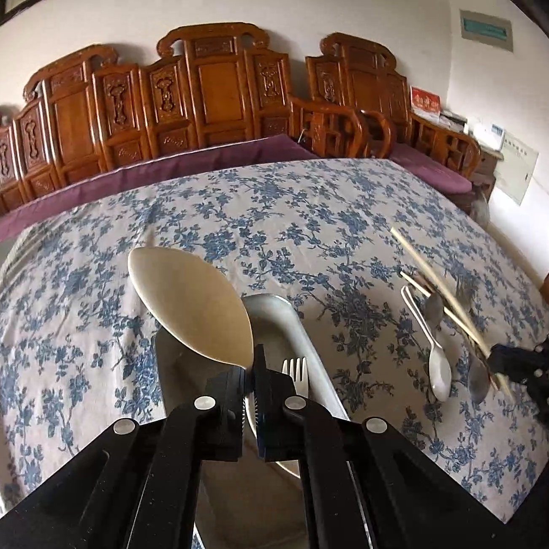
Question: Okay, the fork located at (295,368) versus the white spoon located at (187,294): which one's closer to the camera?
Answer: The white spoon, I think.

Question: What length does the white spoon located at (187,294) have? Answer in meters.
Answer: Approximately 0.073 meters.

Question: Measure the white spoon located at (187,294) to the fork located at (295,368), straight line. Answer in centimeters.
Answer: About 14.2 centimeters.

